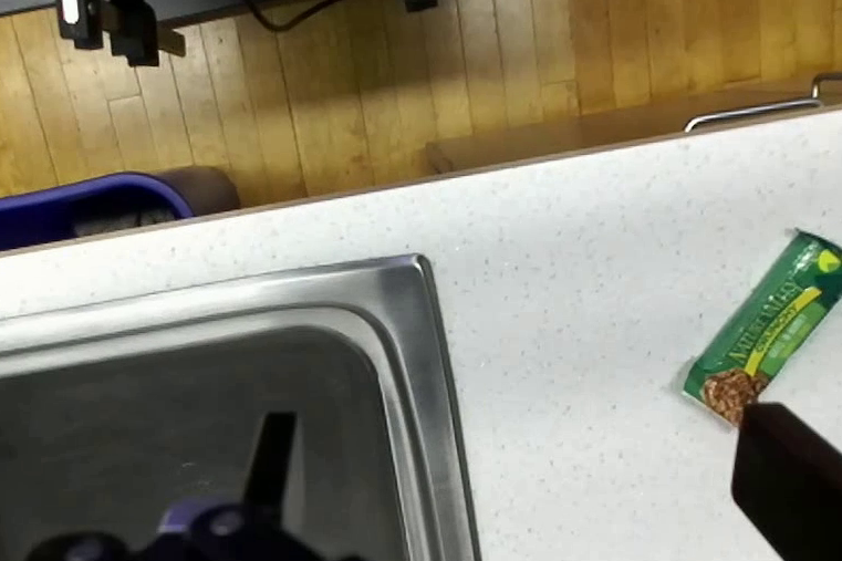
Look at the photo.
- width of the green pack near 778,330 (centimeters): 4.5
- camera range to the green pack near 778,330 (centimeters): 51.4
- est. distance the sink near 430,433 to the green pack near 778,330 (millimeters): 233
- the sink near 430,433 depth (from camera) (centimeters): 55.7
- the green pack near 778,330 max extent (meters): 0.128
